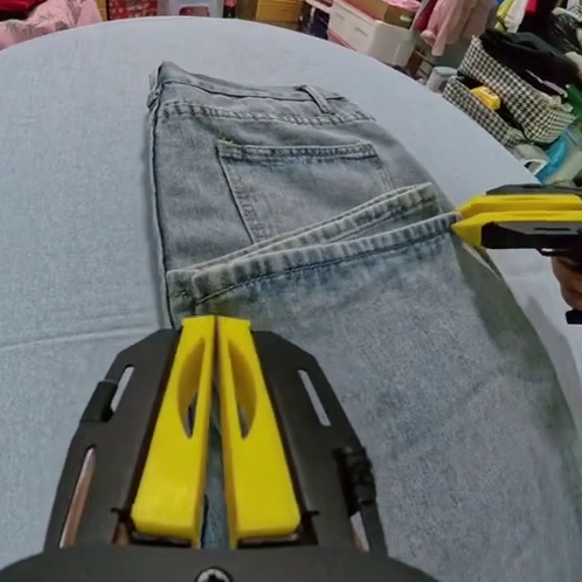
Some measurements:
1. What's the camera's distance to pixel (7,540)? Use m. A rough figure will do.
0.10 m.
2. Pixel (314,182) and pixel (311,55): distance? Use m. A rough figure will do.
0.32 m.
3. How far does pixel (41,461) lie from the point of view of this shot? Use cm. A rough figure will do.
13 cm.
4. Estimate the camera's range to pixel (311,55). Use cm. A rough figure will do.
43 cm.
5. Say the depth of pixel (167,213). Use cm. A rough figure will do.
19 cm.
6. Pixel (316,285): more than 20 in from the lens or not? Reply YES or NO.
NO.
